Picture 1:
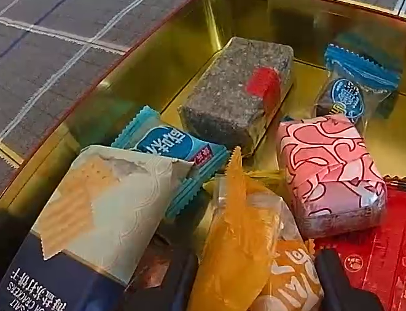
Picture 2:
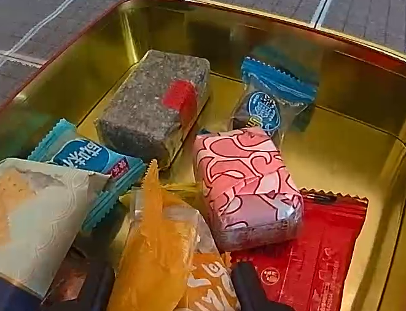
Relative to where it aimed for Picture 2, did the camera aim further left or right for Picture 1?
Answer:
left
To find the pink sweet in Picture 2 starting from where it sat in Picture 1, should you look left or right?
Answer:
left
